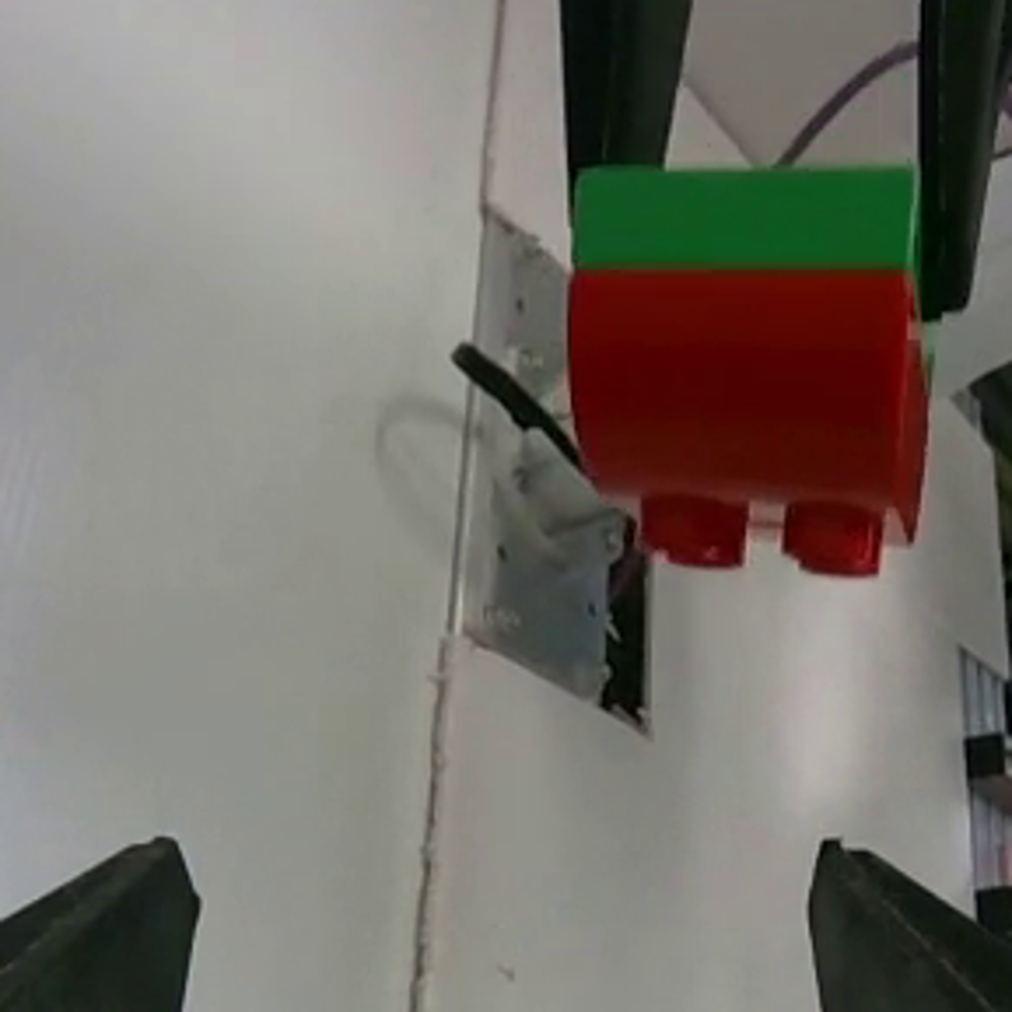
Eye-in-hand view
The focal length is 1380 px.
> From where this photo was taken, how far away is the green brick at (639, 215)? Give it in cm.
approx. 12.7 centimetres
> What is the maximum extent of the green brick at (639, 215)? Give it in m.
approx. 0.031 metres
